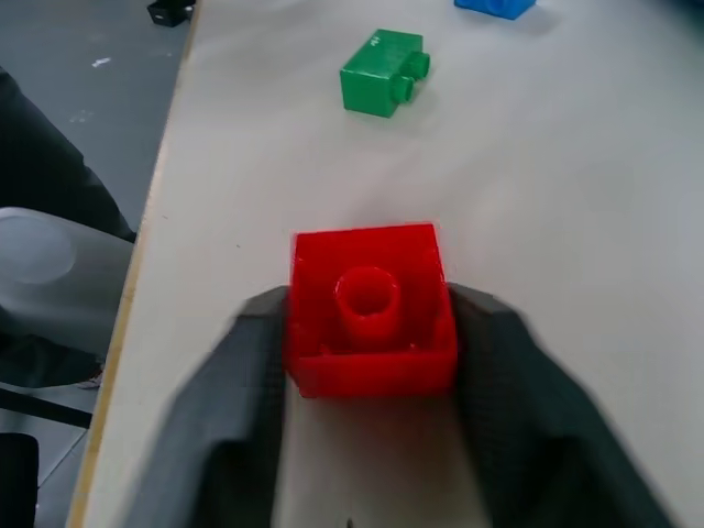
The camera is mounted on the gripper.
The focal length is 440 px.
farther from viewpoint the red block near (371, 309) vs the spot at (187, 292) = spot at (187, 292)
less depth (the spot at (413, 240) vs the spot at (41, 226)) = spot at (413, 240)
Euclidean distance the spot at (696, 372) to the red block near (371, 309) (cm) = 7.0
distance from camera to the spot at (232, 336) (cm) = 7.3
